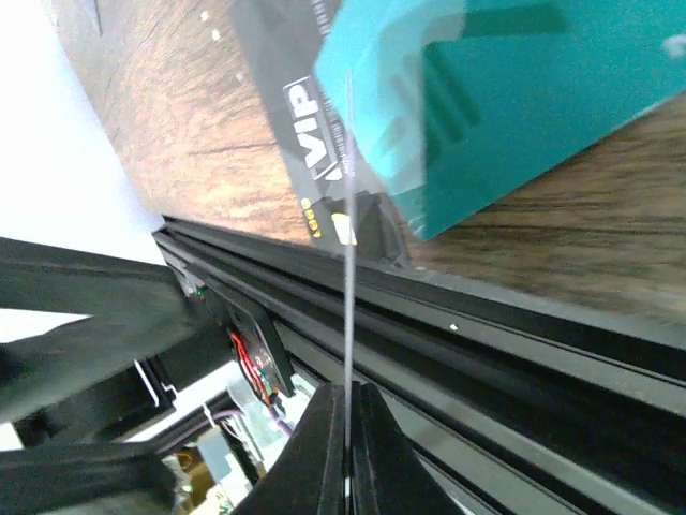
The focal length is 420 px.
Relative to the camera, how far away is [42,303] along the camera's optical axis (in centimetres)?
7.7

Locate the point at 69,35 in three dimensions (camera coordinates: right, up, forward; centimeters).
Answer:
(-26.2, 21.3, 39.9)

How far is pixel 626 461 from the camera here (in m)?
0.094

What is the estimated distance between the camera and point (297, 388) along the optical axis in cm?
27.9

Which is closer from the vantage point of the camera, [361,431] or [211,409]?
[361,431]

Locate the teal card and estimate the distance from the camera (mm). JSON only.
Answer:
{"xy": [515, 97], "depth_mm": 70}

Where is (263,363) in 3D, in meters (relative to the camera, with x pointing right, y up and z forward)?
(-0.055, -0.075, 0.297)

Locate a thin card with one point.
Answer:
(348, 236)

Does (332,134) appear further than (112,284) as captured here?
Yes

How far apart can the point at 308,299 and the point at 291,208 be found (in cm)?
6.9

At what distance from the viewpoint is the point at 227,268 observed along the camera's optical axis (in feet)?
1.064

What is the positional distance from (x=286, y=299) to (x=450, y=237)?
14.9cm

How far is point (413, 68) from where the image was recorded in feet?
0.278

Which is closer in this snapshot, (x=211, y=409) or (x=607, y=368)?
(x=607, y=368)

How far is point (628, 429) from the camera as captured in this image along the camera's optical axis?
0.100m

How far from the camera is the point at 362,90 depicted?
0.100m

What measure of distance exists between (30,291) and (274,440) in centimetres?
47.9

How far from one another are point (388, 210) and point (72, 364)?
8.4 centimetres

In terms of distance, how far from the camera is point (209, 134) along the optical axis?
0.666ft
